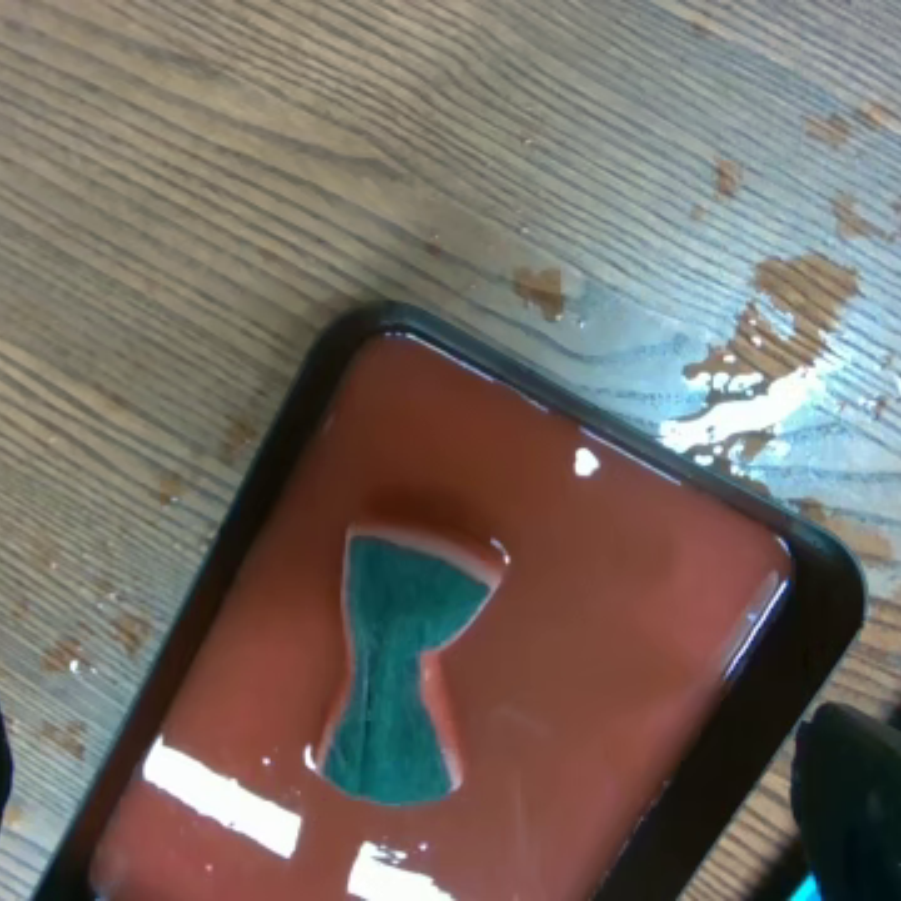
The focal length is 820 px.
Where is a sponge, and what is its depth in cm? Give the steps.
Position in the image: (419, 574)
Edge pixels: (374, 802), (430, 532)
Span in pixels = sqrt((430 - 374)^2 + (802 - 532)^2) = 276 px
Real span: about 9.5 cm
Depth = focal length * real span / span in pixels = 820 * 9.5 / 276 = 28.2 cm
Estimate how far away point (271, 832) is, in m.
0.31
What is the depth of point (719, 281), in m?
0.27
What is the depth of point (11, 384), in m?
0.30
